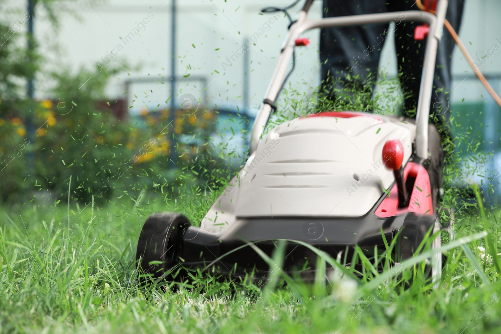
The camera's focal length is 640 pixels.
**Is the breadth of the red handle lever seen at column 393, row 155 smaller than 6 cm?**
yes

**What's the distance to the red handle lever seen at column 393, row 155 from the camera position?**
Estimated at 110.8 cm.

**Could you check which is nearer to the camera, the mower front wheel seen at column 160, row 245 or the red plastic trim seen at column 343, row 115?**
The closer one is the mower front wheel.

